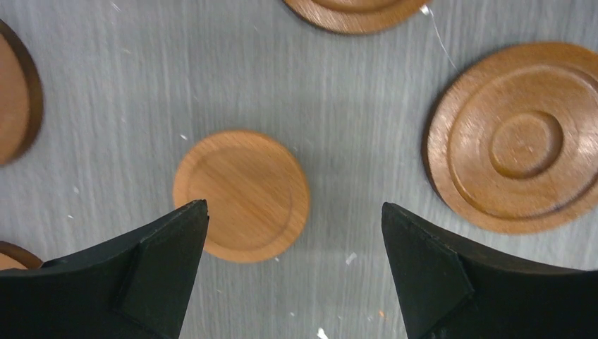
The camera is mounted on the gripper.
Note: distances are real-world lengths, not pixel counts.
The distance of the spot at pixel 270,319 from the spot at pixel 111,155 is about 161 mm.
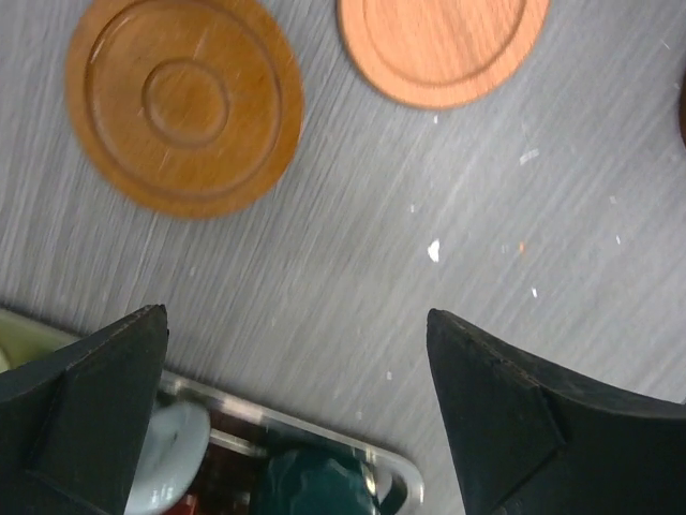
The distance of the spot at pixel 14,160 from the spot at pixel 267,341 is about 164 mm.
